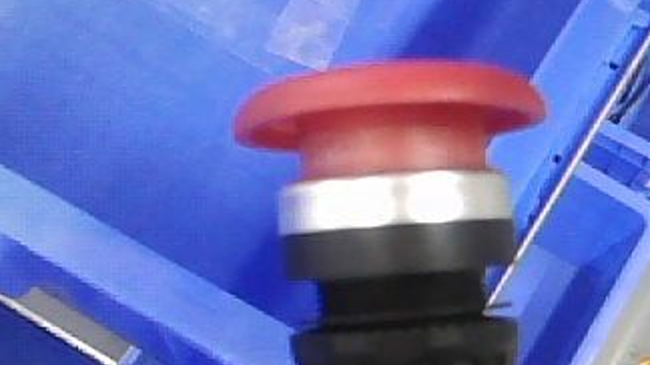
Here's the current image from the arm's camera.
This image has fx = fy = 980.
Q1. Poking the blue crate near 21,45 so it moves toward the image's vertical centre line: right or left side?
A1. Left.

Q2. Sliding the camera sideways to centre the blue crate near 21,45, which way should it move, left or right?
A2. Left.

